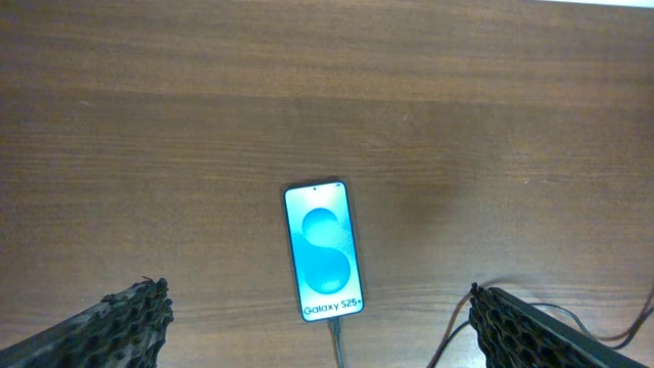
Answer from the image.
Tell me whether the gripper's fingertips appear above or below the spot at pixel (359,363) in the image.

Above.

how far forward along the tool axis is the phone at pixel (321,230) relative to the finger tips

About 25.9 centimetres.

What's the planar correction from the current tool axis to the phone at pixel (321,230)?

0.7 centimetres to the left, then 15.0 centimetres down.

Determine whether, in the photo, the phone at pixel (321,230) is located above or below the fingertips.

Above.

